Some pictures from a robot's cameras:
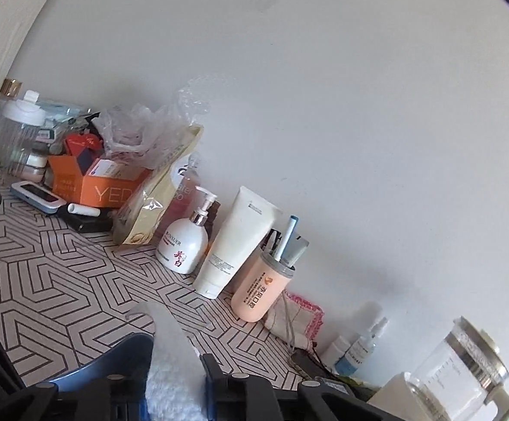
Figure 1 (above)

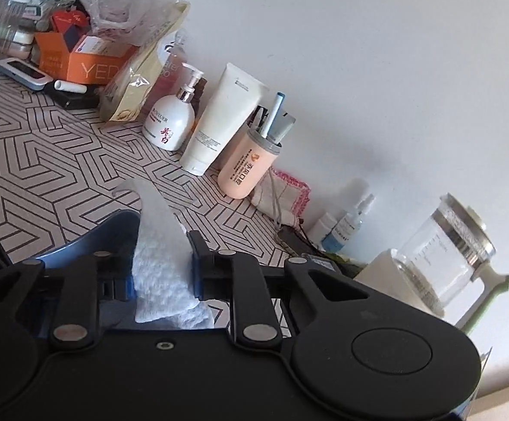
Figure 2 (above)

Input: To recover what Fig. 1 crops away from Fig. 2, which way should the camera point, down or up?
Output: down
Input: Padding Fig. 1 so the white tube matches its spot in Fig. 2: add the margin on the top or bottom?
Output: bottom
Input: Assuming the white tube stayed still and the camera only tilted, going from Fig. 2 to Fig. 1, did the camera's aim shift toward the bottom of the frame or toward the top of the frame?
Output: toward the top of the frame
